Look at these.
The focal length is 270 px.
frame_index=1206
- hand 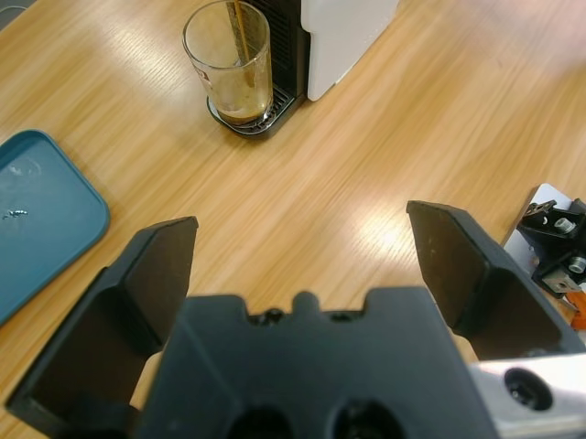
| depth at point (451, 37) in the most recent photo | 0.37 m |
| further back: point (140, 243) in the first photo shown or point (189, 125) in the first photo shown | point (189, 125) in the first photo shown |
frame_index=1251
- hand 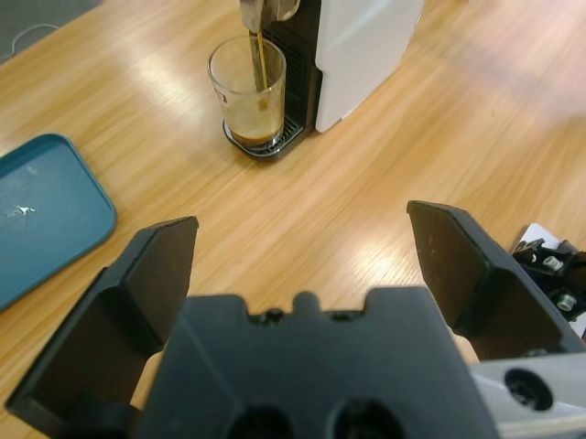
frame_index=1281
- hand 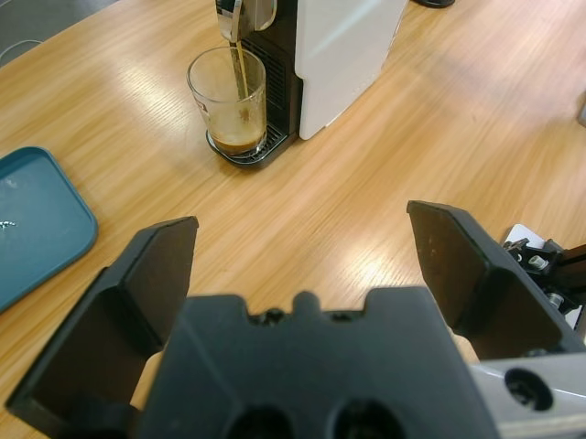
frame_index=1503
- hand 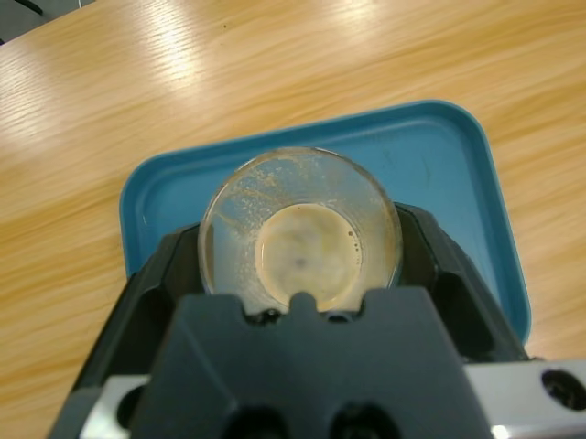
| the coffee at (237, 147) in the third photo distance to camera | 0.30 m |
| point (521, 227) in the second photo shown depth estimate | 0.34 m |
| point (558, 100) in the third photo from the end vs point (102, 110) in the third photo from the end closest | point (102, 110) in the third photo from the end |
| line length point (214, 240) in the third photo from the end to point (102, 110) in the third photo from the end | 0.24 m |
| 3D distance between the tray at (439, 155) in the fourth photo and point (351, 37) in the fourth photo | 0.11 m |
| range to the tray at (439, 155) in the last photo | 0.18 m |
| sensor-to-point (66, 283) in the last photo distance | 0.19 m |
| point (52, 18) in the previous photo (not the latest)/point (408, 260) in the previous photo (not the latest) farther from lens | point (52, 18) in the previous photo (not the latest) |
